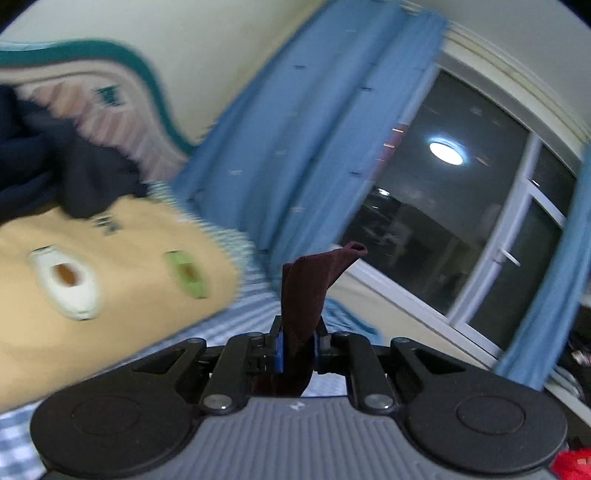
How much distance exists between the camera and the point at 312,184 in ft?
3.641

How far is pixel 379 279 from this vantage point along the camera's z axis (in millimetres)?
1232

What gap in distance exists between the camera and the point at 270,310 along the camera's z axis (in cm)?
91.7

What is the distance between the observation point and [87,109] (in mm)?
625

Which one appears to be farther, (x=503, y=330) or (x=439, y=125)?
(x=439, y=125)

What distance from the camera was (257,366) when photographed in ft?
0.299

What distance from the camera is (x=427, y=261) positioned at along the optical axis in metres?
1.298

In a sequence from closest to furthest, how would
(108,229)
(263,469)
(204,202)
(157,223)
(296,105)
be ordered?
(263,469) → (108,229) → (157,223) → (296,105) → (204,202)

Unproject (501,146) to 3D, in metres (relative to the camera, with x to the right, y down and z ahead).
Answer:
(1.196, -0.637, 1.168)

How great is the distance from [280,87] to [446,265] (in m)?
1.247

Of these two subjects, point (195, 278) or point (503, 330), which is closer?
point (195, 278)

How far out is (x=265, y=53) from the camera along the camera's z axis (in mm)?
1175

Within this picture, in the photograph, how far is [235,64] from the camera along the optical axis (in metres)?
1.102

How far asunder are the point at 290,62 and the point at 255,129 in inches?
16.75

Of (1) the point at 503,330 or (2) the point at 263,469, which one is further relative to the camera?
(1) the point at 503,330

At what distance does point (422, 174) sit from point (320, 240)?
2.324ft

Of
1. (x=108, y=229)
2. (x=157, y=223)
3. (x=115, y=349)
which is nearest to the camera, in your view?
(x=115, y=349)

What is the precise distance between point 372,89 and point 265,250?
0.897 m

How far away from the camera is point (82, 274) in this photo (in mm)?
283

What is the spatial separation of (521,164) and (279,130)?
1411mm

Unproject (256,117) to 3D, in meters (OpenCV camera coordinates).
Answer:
(-0.202, -0.689, 1.230)

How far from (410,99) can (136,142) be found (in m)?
1.242

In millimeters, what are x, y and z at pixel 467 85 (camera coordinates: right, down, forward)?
(1046, -1052, 1191)
